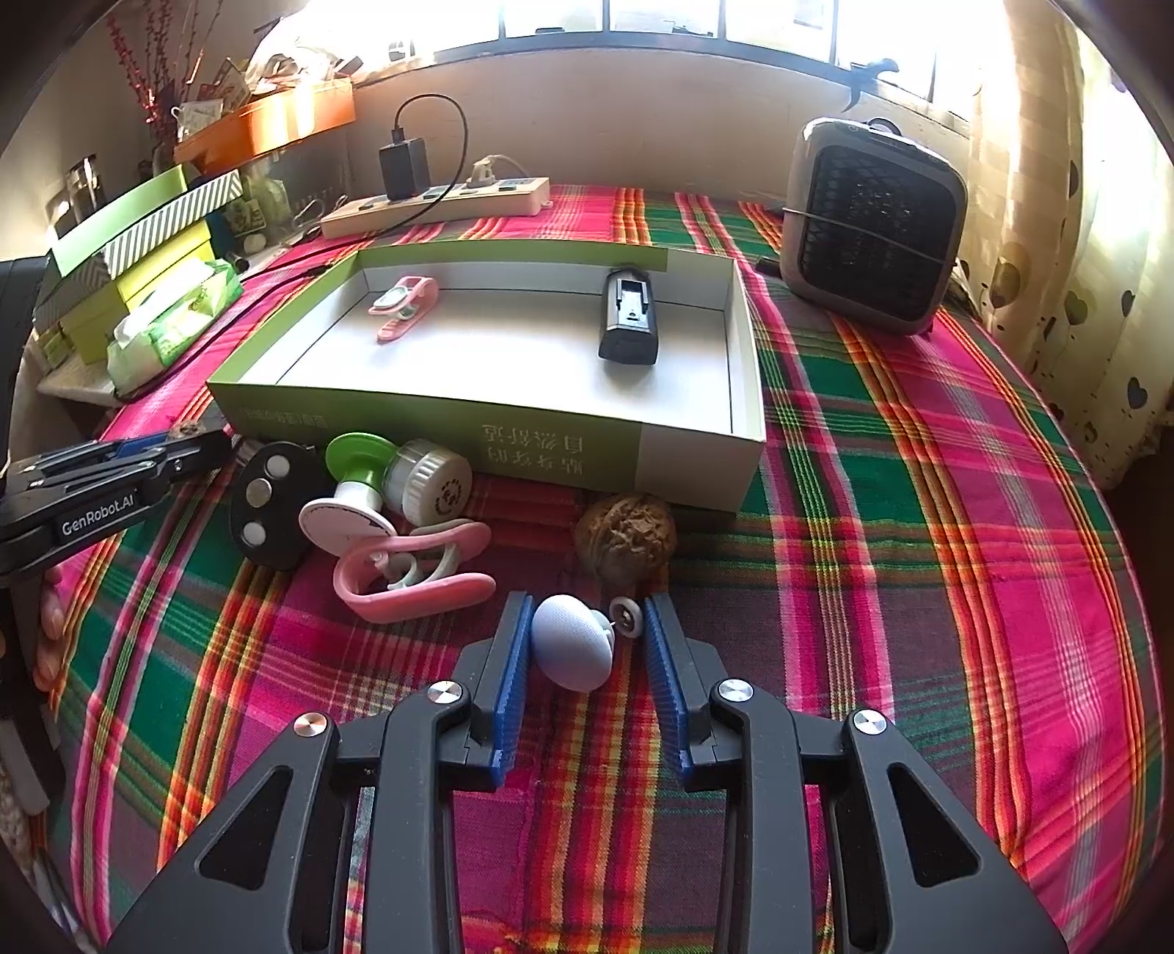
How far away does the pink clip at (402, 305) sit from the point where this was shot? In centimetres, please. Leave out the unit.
21.5
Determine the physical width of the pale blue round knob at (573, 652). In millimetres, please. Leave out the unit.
22
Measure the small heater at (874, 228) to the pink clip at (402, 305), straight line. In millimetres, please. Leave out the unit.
275
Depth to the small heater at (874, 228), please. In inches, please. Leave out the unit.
7.5
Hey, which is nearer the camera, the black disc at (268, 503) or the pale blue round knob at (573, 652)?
pale blue round knob
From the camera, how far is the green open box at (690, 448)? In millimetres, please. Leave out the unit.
133
